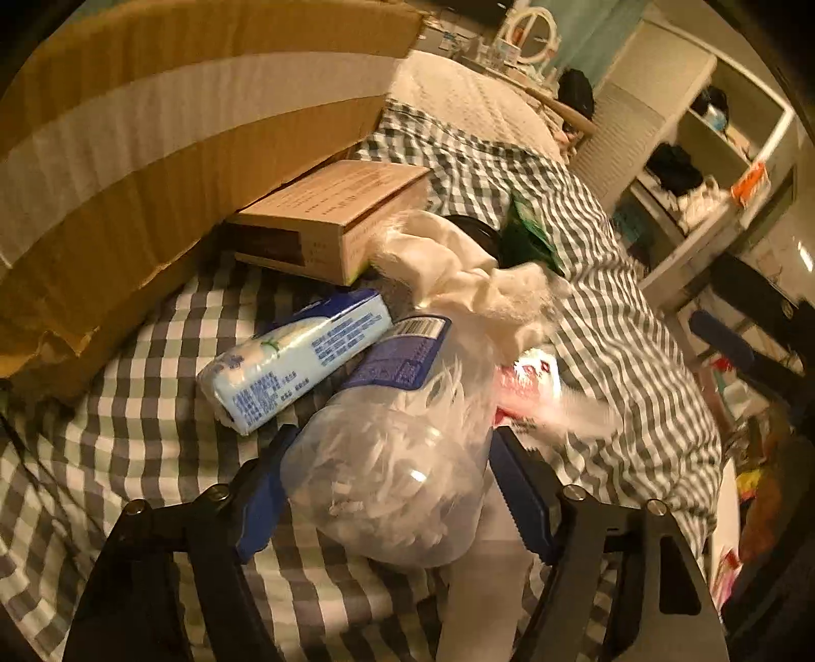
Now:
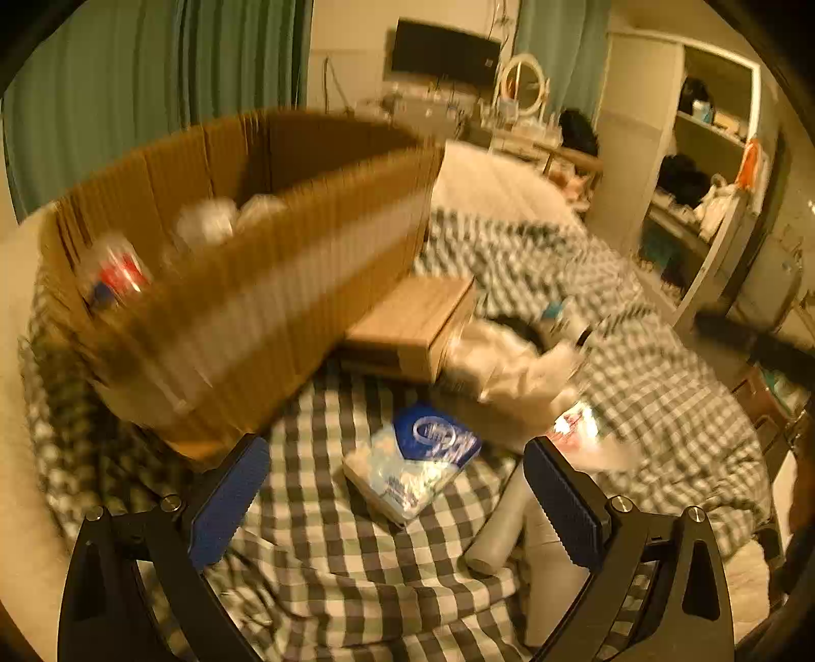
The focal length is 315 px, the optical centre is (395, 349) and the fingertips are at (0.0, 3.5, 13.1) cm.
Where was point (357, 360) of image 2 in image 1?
[254, 250]
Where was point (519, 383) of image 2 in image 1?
[475, 297]
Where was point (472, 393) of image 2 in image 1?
[407, 300]
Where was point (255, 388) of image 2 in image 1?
[89, 277]
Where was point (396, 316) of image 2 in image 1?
[311, 195]
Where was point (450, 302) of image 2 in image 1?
[391, 185]
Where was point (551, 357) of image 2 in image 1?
[522, 272]
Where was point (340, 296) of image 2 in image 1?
[231, 154]
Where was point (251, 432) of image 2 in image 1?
[92, 343]
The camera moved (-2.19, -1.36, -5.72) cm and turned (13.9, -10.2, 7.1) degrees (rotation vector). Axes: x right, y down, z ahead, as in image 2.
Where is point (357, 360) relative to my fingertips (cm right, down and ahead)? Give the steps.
Match in image 1: (254, 250)
Lens distortion: too large to triangulate
Estimated depth ~ 21.3 cm
Right of the camera = (x - centre x) * depth / focal length = (357 - 395) * 21.3 / 315 = -2.6 cm
Down from the camera = (y - centre y) * depth / focal length = (360 - 349) * 21.3 / 315 = 0.7 cm
From the fingertips = (right, down, depth) - fingertips = (-2.6, 0.7, 21.3) - (0.0, 3.5, 13.1) = (-2.6, -2.8, 8.2) cm
If I closed now, would that point be between the fingertips? no
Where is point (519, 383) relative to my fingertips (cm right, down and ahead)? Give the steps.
Match in image 1: (475, 297)
Lens distortion: too large to triangulate
Estimated depth ~ 17.5 cm
Right of the camera ~ 7.3 cm
Down from the camera ~ 2.0 cm
From the fingertips = (right, down, depth) - fingertips = (7.3, 2.0, 17.5) - (0.0, 3.5, 13.1) = (7.3, -1.5, 4.4) cm
If I closed now, would that point be between the fingertips? no
